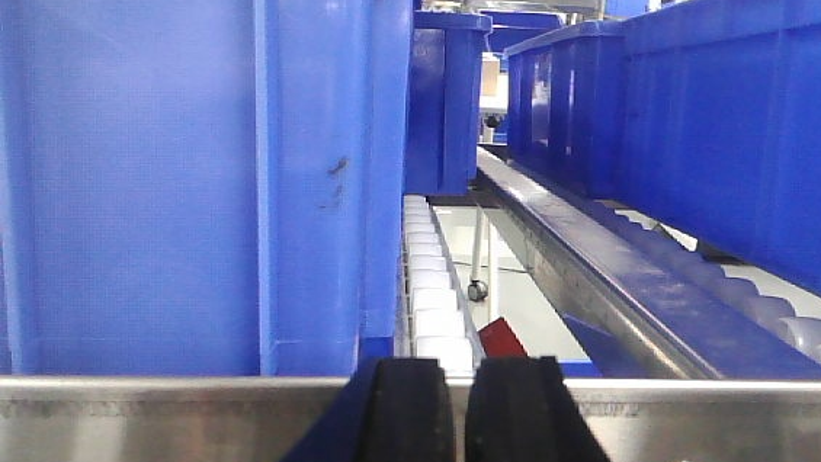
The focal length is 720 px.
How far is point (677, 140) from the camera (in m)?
0.540
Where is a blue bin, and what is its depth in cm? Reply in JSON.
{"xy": [446, 38], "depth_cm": 65.4}
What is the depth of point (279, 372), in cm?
20.4
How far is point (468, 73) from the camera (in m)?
0.691
